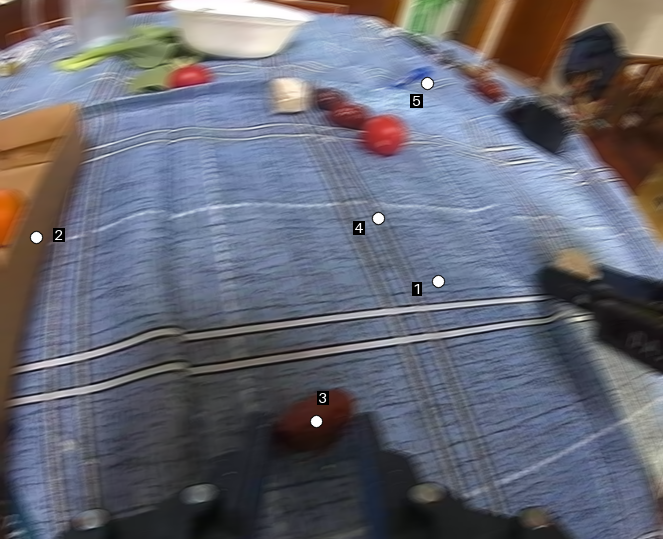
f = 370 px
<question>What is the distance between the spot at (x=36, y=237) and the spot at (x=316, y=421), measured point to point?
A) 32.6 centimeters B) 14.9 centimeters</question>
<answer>B</answer>
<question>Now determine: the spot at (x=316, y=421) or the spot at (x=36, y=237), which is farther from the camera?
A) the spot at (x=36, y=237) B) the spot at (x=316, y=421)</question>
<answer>A</answer>
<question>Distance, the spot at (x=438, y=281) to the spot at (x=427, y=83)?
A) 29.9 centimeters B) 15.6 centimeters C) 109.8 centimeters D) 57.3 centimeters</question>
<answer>A</answer>
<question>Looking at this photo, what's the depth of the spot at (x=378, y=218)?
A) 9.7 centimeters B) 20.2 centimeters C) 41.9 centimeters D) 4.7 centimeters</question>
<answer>B</answer>
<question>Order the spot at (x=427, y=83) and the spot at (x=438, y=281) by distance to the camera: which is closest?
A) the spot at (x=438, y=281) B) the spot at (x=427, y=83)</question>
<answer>A</answer>
